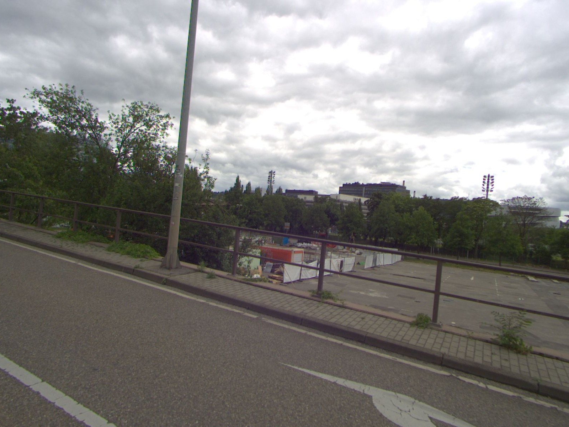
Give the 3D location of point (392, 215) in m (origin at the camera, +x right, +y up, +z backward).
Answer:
(24.01, -0.48, -77.22)

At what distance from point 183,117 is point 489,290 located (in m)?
43.4

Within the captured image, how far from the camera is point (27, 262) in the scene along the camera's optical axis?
7.46 m

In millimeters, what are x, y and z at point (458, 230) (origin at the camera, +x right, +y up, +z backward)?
(36001, -3452, -70950)

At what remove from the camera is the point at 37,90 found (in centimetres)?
1278

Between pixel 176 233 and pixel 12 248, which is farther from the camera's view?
pixel 12 248

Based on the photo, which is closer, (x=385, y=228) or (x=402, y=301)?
(x=402, y=301)

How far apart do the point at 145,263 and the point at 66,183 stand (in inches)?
334

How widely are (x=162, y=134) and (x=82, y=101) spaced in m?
3.11

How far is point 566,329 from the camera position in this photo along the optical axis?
24584 mm

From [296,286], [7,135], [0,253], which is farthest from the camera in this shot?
[296,286]

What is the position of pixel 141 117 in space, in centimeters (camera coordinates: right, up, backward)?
(-560, 361, -1415)

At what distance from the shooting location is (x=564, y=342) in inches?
828

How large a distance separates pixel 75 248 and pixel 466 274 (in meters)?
57.2

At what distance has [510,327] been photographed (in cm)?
2385

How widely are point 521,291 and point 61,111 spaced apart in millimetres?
48880

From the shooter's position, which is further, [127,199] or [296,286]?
[296,286]

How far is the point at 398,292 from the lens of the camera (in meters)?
33.4

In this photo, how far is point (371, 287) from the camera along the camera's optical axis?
114 feet

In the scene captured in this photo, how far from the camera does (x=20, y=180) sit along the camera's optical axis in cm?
1872

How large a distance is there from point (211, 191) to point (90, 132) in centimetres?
655

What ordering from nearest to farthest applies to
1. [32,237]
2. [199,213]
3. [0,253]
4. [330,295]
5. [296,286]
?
[0,253]
[32,237]
[199,213]
[330,295]
[296,286]

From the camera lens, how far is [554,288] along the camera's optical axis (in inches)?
1885
